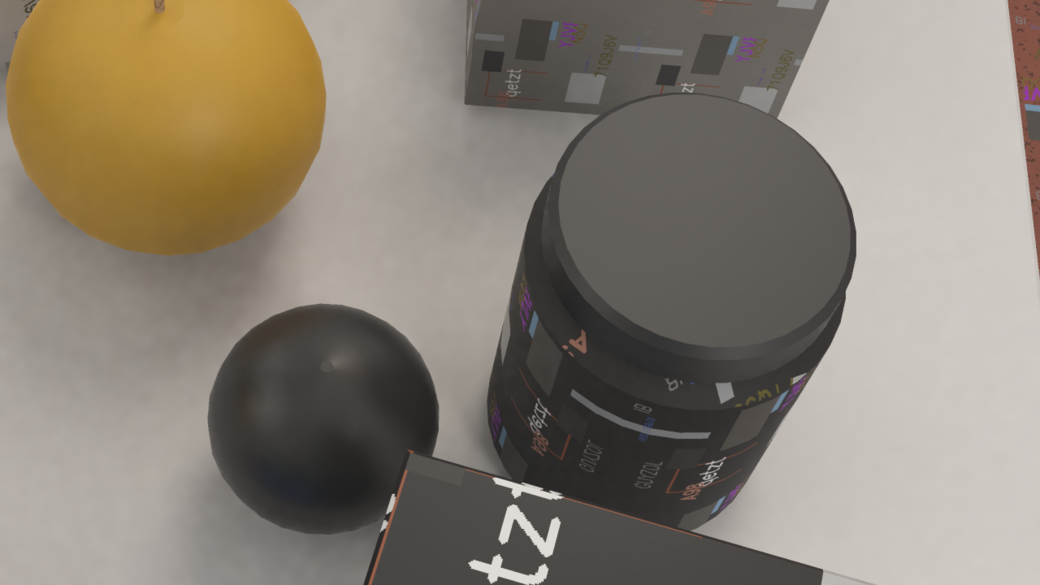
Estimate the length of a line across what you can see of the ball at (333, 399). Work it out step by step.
Actual size ≈ 5.5 cm
Edges: (249, 506), (392, 326)
Apparent size = √((392 - 249)² + (506 - 326)²) = 230 px
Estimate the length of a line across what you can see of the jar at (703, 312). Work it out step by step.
Actual size ≈ 7.2 cm
Edges: (518, 259), (827, 348)
Apparent size = √((827 - 518)² + (348 - 259)²) = 322 px
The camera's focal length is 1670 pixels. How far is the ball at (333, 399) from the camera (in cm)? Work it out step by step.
Distance from the camera = focal length · actual size / apparent size = 1670 · 5.5 / 230 = 39.9 cm
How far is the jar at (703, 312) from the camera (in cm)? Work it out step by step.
Distance from the camera = focal length · actual size / apparent size = 1670 · 7.2 / 322 = 37.3 cm
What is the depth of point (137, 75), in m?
0.403
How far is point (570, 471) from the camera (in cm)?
40.6
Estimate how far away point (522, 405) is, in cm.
40.5
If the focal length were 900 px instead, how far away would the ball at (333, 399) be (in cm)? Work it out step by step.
Distance from the camera = focal length · actual size / apparent size = 900 · 5.5 / 230 = 21.5 cm
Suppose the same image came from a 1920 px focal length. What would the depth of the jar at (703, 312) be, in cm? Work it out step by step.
Distance from the camera = focal length · actual size / apparent size = 1920 · 7.2 / 322 = 42.9 cm
